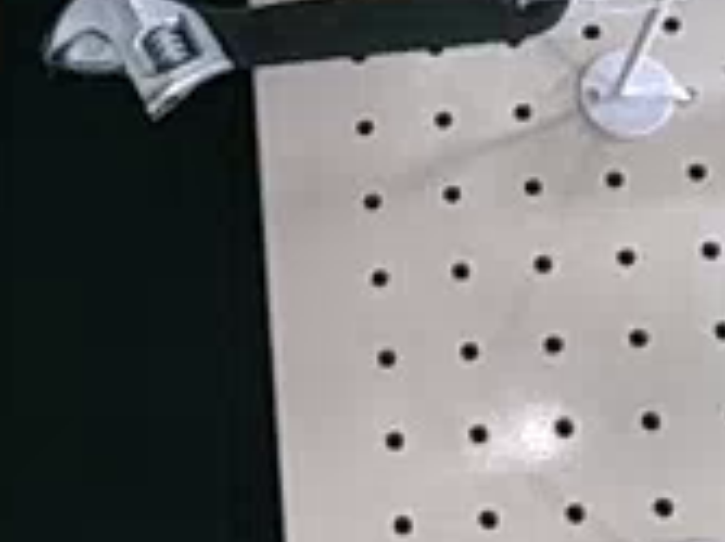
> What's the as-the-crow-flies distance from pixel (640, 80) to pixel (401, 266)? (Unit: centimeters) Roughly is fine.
8 centimetres.
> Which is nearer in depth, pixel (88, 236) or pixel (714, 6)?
Pixel (714, 6).
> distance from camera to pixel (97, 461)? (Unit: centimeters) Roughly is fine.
32 centimetres.
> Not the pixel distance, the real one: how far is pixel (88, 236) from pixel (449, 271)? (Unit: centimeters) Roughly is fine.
15 centimetres.
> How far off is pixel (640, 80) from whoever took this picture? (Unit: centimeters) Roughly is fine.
27 centimetres.
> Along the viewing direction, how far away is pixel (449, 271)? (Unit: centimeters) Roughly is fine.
26 centimetres.
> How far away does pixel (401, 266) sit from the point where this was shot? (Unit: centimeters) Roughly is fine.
26 centimetres.
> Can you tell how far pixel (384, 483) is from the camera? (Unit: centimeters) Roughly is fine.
25 centimetres.
